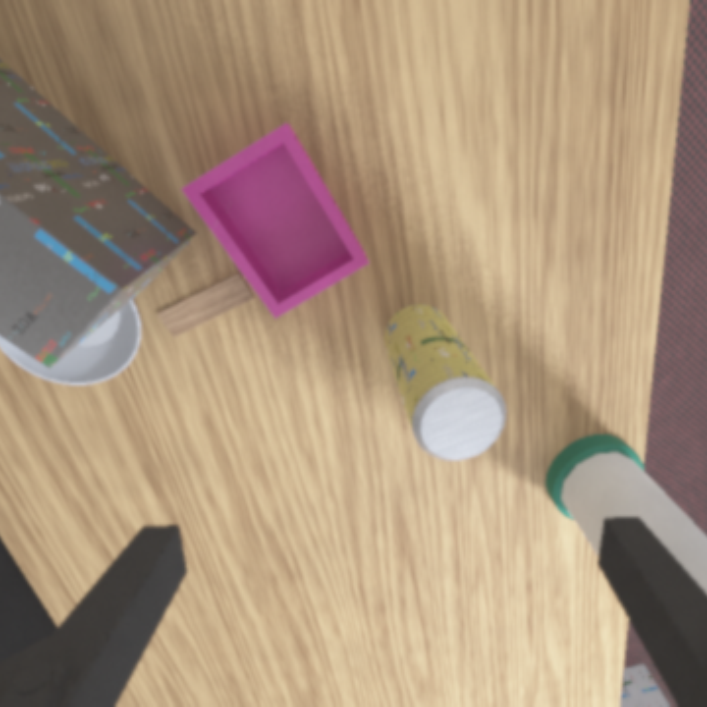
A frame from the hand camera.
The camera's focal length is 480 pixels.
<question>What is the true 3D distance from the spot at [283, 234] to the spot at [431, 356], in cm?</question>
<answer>14</answer>
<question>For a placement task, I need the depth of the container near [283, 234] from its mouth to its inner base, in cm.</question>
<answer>3</answer>
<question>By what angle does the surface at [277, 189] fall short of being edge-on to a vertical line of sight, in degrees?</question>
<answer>90</answer>
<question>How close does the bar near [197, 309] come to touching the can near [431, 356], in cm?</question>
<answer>10</answer>
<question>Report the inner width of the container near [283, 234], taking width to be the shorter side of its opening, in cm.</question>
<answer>6</answer>
